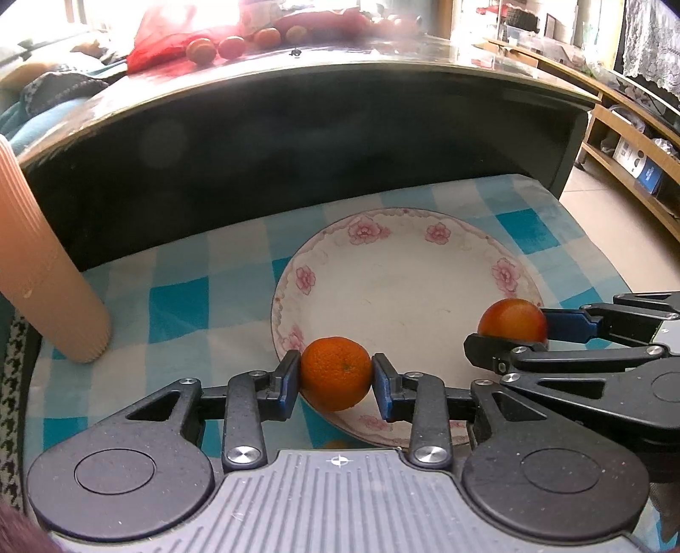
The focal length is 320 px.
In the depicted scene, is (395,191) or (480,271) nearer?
(480,271)

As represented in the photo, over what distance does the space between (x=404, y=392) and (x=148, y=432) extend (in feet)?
0.27

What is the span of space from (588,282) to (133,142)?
0.41 meters

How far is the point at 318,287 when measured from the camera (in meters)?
0.23

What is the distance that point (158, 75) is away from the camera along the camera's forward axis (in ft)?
0.91

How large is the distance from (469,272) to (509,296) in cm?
3.8

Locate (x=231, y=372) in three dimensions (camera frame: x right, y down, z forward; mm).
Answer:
(-72, 57, 200)

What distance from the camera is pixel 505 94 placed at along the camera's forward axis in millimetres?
231

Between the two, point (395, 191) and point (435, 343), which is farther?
point (395, 191)

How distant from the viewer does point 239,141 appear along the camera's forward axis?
0.720 ft

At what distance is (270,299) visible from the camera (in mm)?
238

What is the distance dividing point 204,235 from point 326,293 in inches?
5.53

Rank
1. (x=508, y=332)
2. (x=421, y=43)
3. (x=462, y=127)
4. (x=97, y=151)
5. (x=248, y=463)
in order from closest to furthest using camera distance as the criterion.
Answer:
(x=248, y=463), (x=508, y=332), (x=97, y=151), (x=462, y=127), (x=421, y=43)

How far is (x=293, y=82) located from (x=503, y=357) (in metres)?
0.22

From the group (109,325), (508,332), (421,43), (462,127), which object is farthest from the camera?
(421,43)

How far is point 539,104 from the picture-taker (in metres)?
0.25

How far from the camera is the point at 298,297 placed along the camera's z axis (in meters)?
0.21

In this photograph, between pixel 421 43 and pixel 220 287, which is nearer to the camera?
pixel 220 287

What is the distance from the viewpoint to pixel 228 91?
0.596 feet

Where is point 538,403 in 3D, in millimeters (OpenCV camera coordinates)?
(61, 35, 78)

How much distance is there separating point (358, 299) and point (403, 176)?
5.68 inches

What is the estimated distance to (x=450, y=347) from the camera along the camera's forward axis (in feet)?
0.67

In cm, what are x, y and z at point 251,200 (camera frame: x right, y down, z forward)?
(-7.8, -7.7, 27.1)
